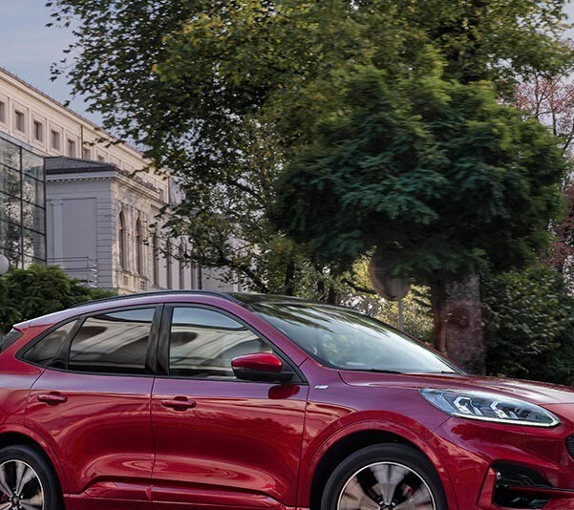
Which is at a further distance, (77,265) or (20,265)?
(77,265)

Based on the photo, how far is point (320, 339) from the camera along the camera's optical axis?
29.3 feet

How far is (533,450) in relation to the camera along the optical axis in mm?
7811

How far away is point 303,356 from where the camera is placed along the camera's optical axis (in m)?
8.59

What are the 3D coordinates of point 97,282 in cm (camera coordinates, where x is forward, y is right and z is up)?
(7604, -972, -141)

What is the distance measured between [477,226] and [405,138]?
4.80 ft

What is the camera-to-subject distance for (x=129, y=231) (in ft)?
260

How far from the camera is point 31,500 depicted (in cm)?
953

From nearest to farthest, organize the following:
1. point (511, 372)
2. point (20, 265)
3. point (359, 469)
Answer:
point (359, 469)
point (511, 372)
point (20, 265)

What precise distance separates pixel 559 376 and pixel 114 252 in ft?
165

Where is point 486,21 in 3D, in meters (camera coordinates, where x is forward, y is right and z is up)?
(24.89, 3.34, 3.90)

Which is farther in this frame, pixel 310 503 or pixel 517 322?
pixel 517 322

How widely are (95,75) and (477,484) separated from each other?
22737mm

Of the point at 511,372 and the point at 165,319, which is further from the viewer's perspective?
the point at 511,372

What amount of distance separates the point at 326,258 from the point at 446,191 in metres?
1.78

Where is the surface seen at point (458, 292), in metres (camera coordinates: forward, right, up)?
(21.84, 2.55, -0.56)

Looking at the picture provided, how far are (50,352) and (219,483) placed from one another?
1.79m

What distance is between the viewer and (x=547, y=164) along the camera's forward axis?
62.1 feet

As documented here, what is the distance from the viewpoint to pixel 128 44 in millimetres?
28988

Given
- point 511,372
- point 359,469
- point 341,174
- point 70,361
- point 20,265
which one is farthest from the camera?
point 20,265

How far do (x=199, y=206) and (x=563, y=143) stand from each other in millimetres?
14789

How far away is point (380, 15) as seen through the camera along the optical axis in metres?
23.7

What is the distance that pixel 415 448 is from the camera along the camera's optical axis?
7951mm
